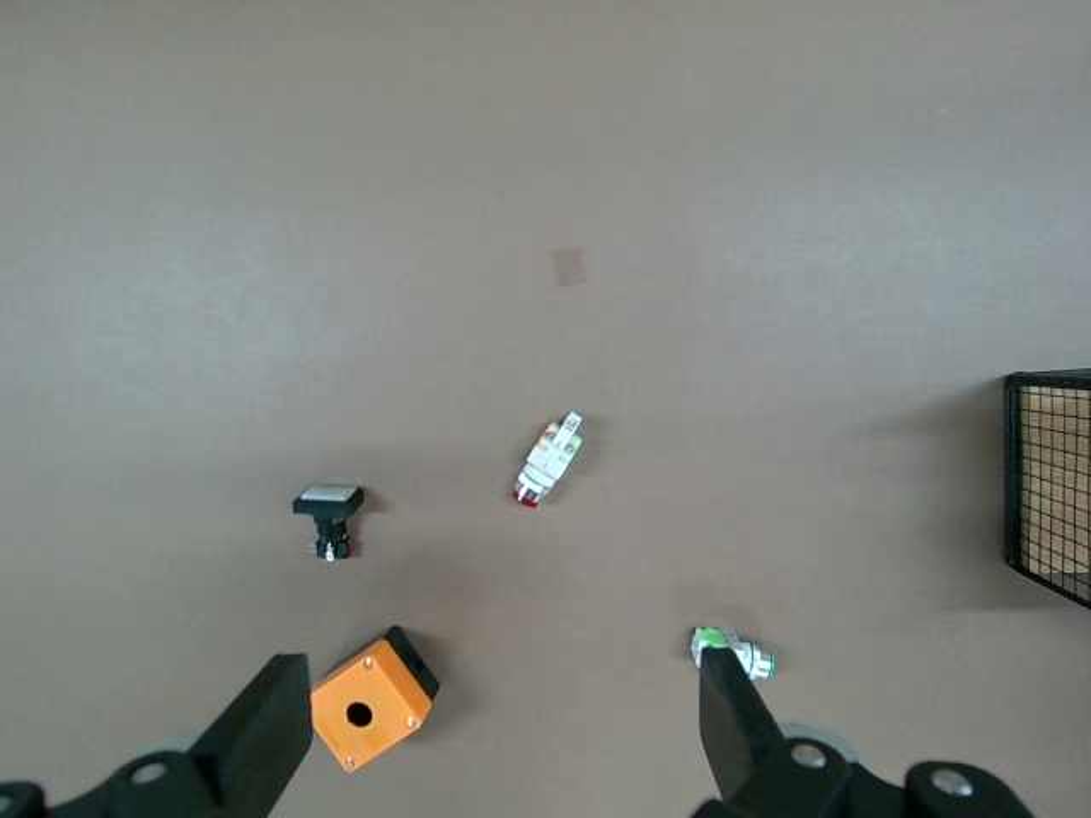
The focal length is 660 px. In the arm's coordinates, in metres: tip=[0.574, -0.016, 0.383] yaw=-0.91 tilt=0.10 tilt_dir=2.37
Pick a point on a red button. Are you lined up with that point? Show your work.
Red button: at (549, 460)
Spot straight below the gripper: (584, 442)
Error right in the image ≈ -0.026 m
Error up in the image ≈ -0.011 m
Image right, in the arm's axes = (cos(yaw), sin(yaw)) = (cos(-0.91), sin(-0.91)) = (0.614, -0.790)
Image up, in the arm's axes = (-sin(yaw), cos(yaw)) = (0.790, 0.614)
Move = error right · image right + error up · image up = -0.026 · (0.614, -0.790) + (-0.011) · (0.790, 0.614) = (-0.025, 0.014) m
Target = tip + move = (0.574, -0.016) + (-0.025, 0.014) = (0.549, -0.002) m
Length of the move = √((-0.025)² + 0.014²) = 0.029 m
Lined up (within 0.02 m)? 0.029 ≥ 0.02, so no
